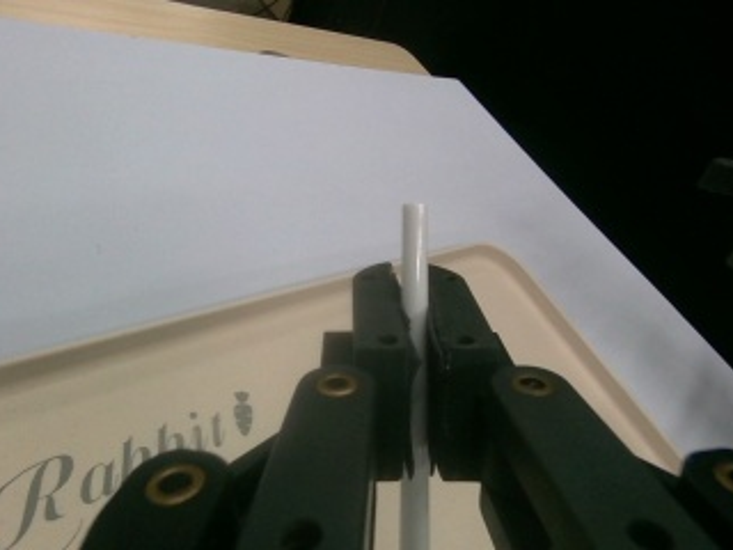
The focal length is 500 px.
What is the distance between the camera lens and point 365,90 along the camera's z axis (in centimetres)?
47.3

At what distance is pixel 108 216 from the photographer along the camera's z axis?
0.24 meters

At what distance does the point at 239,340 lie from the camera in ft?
0.76

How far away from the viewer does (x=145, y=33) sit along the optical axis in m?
0.39

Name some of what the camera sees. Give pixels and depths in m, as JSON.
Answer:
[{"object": "stick", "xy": [415, 260], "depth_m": 0.096}, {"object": "tray", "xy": [76, 402], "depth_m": 0.181}]

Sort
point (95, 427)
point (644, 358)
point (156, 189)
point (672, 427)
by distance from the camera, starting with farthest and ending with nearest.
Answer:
point (644, 358) > point (672, 427) > point (156, 189) > point (95, 427)

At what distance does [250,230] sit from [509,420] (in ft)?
0.79

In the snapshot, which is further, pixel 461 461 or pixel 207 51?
pixel 207 51

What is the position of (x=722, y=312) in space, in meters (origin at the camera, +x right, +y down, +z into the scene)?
(0.500, 0.053, 0.704)

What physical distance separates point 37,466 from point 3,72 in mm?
224

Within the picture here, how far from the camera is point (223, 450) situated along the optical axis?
19.8 cm

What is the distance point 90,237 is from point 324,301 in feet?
0.40

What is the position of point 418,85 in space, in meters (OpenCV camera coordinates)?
(0.057, -0.209, 0.548)

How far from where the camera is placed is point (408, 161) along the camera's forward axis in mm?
429

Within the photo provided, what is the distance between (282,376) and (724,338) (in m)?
0.63

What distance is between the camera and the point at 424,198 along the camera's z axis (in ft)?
1.32

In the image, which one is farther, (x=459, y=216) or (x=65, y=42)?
(x=459, y=216)

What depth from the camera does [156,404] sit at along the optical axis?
0.641 ft
